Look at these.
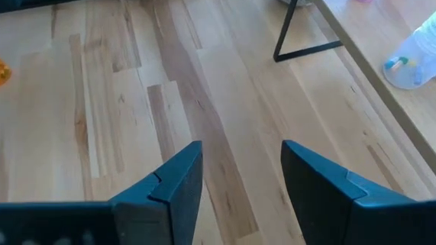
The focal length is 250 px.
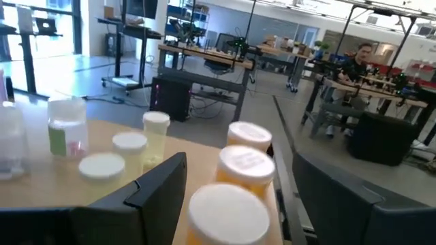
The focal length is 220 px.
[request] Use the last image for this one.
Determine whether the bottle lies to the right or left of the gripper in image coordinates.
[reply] Left
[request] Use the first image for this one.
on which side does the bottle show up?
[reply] Right
